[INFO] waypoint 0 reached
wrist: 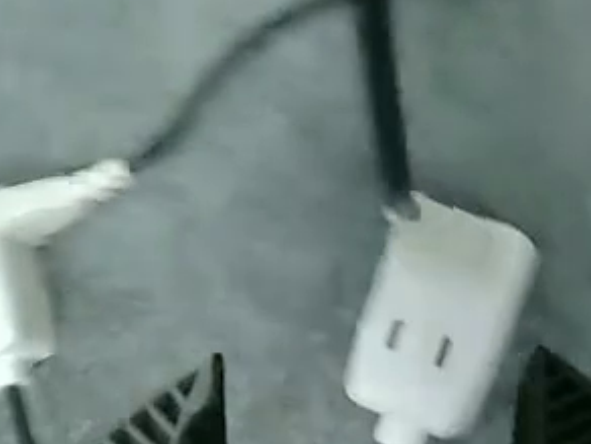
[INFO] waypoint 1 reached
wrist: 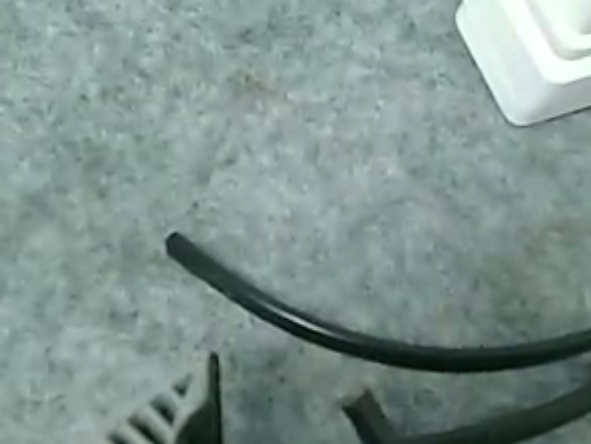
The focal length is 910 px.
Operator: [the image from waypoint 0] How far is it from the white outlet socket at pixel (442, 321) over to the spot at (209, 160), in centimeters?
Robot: 8.7 centimeters
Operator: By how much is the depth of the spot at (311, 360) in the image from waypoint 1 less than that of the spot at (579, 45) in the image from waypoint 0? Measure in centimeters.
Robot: 6.0 centimeters
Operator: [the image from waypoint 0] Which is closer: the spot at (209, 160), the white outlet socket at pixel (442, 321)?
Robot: the white outlet socket at pixel (442, 321)
